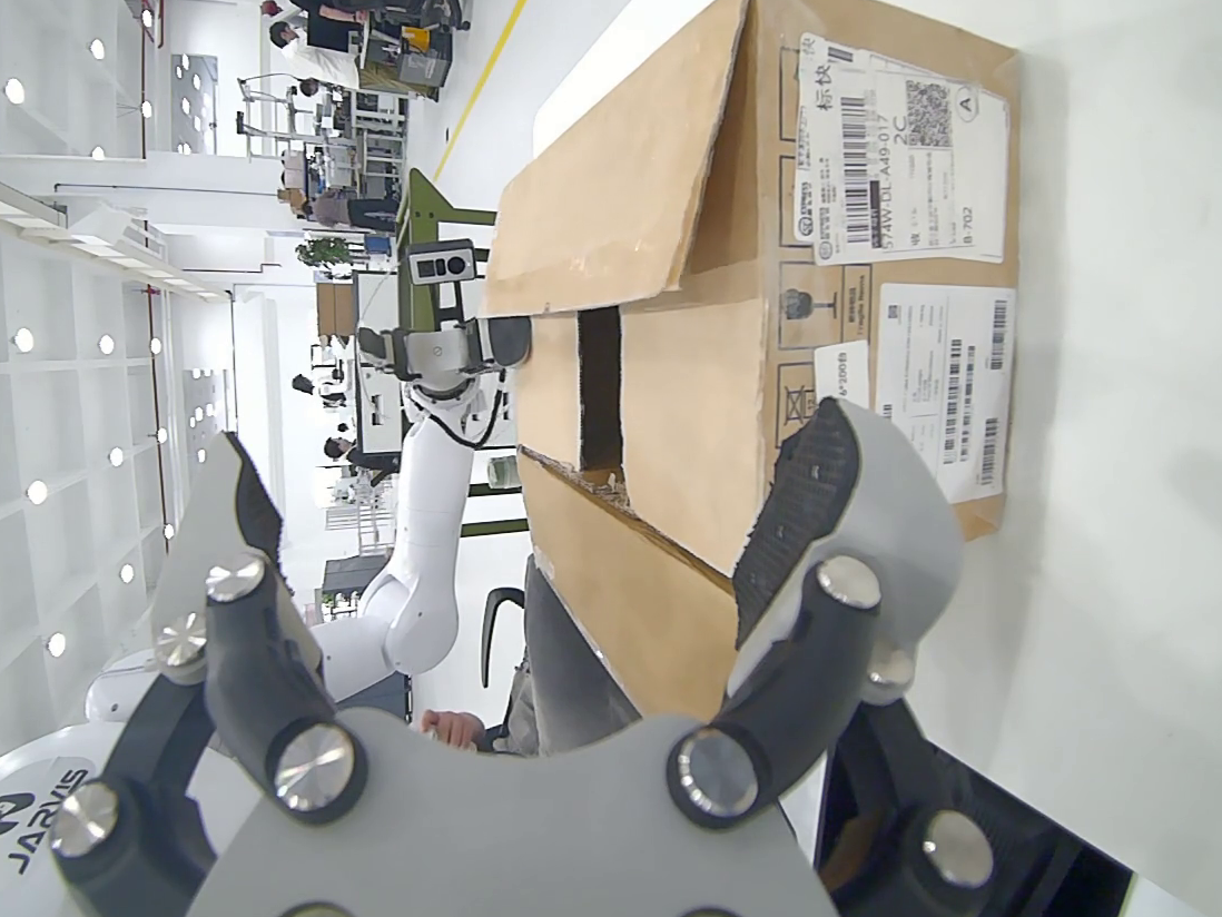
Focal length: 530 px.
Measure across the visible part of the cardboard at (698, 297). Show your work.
Real size ≈ 34.4 cm
Opposite edges: (542, 455), (963, 31)
Size in pixels = sqrt((963 - 542)^2 + (455 - 31)^2) = 598 px
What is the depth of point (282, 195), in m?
5.262
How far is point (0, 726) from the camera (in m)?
4.318
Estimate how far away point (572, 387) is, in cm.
37.0
